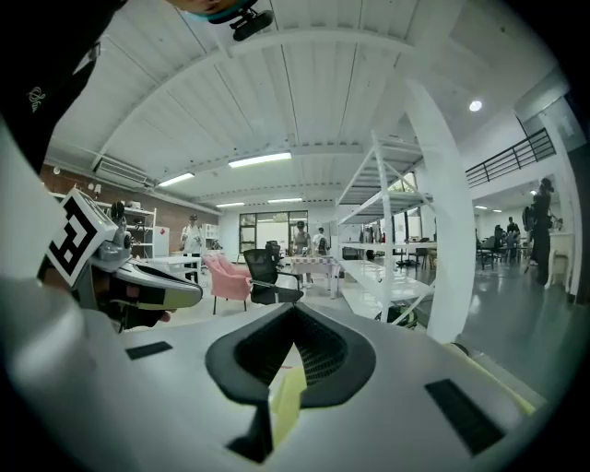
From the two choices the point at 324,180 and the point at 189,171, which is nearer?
the point at 189,171

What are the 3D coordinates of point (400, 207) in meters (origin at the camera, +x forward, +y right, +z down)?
(1.398, 1.264, -0.274)

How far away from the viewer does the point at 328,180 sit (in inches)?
156.67

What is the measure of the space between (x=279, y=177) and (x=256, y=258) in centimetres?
277.6

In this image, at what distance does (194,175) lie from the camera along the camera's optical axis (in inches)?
103.46

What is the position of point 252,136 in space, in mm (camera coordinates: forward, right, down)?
(2135, -730, -1666)

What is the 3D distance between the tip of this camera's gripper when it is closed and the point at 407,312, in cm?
132.7

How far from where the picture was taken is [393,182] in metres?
1.632

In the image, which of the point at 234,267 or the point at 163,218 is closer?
the point at 234,267

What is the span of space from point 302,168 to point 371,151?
96.15 inches

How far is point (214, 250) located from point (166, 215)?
2186mm

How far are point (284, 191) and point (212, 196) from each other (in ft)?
8.871

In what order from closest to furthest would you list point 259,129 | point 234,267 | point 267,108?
1. point 267,108
2. point 259,129
3. point 234,267

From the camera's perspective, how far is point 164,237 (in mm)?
3333

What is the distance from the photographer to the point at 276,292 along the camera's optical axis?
1.314 metres

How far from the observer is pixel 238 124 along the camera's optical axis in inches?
71.20

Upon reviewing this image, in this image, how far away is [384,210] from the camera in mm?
941

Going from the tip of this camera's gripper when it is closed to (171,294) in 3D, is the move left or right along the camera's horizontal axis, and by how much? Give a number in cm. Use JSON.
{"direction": "left", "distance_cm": 11.8}

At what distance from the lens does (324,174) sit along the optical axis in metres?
3.642

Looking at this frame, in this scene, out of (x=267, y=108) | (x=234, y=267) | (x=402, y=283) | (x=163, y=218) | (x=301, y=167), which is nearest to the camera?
(x=402, y=283)

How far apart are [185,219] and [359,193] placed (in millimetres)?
5812

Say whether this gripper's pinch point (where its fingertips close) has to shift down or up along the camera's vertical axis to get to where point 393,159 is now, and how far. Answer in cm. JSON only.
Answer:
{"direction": "up", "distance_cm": 78.0}

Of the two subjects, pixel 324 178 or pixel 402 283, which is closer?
pixel 402 283

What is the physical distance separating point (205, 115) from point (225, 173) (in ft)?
6.262

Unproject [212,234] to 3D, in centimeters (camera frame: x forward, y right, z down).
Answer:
(474.7, -300.4, 13.2)

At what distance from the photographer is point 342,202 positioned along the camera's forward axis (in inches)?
106.41

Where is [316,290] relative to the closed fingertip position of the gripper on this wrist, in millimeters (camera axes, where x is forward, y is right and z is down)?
(2751, 508, 1243)
